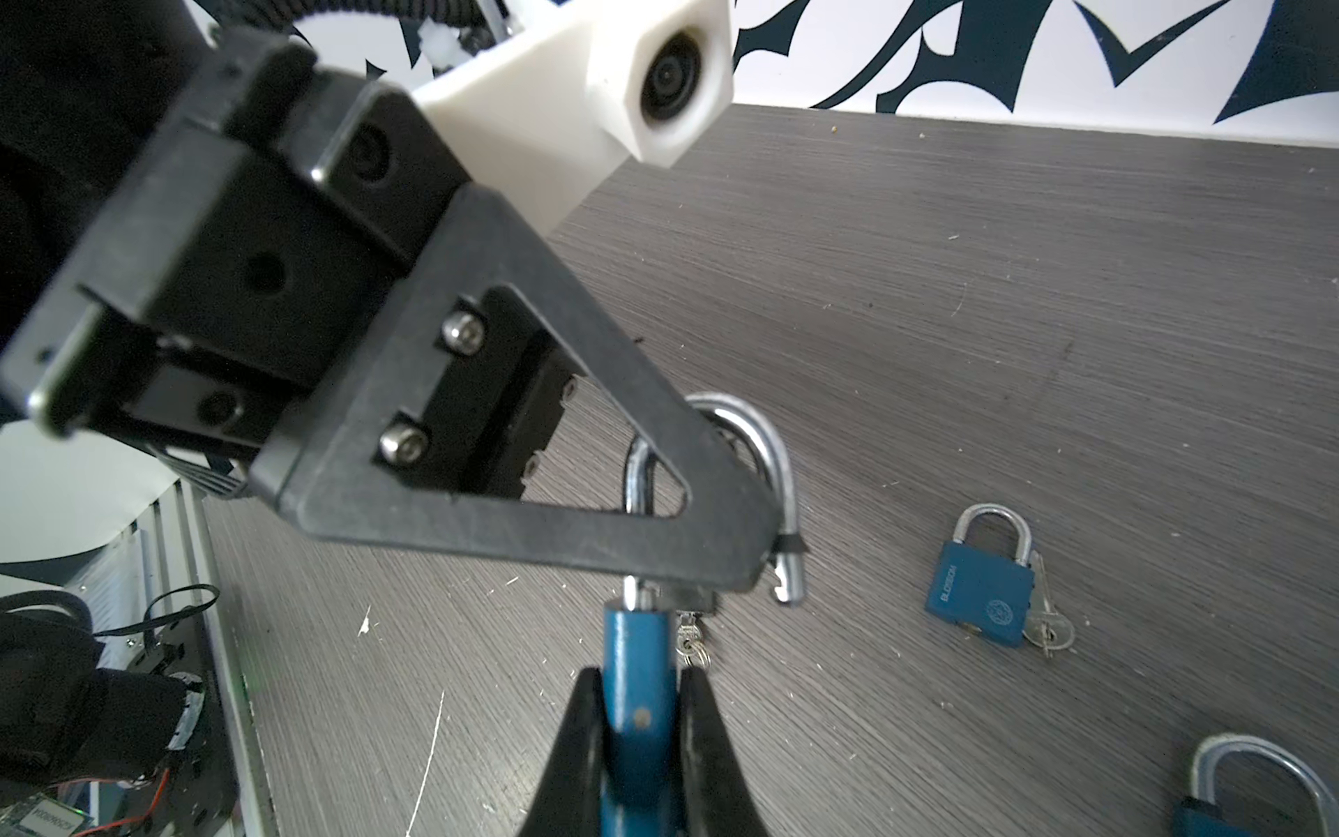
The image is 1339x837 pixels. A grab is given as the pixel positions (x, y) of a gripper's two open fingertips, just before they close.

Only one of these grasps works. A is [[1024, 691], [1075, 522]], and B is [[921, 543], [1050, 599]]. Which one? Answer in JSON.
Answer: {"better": "B", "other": "slips"}

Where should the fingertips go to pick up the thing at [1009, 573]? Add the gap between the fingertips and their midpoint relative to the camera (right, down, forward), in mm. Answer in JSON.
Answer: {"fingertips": [[916, 543], [1057, 596]], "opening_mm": 59, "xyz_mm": [171, 68, 233]}

